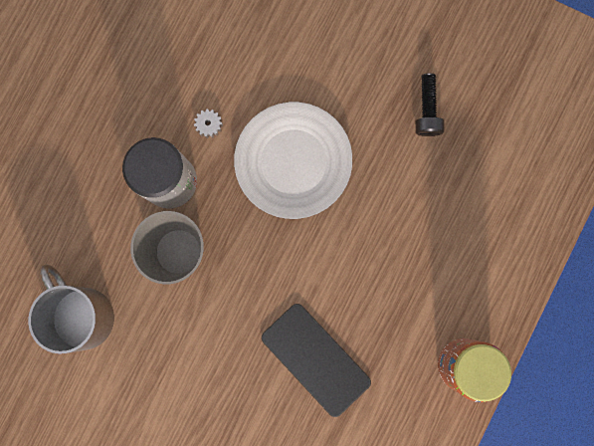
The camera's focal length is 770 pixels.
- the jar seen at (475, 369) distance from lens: 0.874 m
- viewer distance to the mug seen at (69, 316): 1.029 m
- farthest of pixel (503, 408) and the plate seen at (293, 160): pixel (503, 408)
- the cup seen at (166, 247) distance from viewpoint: 1.034 m
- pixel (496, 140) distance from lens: 1.035 m
